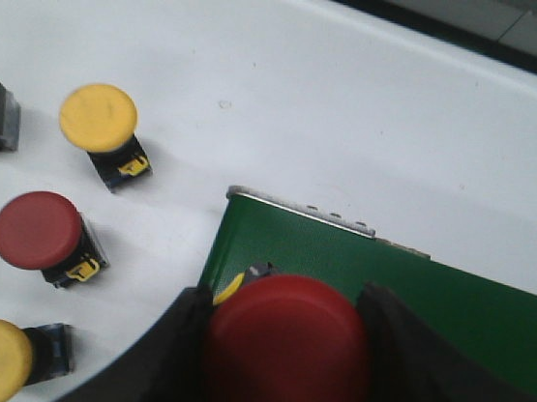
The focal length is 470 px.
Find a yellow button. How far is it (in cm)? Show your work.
Position in the image: (98, 113)
Endpoints: (60, 118), (136, 118)
Size in the image = 136 − 60 = 76 px
Real size ≈ 3.7 cm
Distance = focal length × real size / size in the image = 470 × 3.7 / 76 = 22.9 cm
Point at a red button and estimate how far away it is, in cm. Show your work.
Position in the image: (37, 227)
Endpoints: (37, 191), (37, 269)
Size in the image = 269 − 191 = 78 px
Real size ≈ 3.7 cm
Distance = focal length × real size / size in the image = 470 × 3.7 / 78 = 22.3 cm
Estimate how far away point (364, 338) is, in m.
0.108
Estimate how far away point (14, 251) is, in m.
0.219
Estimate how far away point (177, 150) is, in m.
0.322
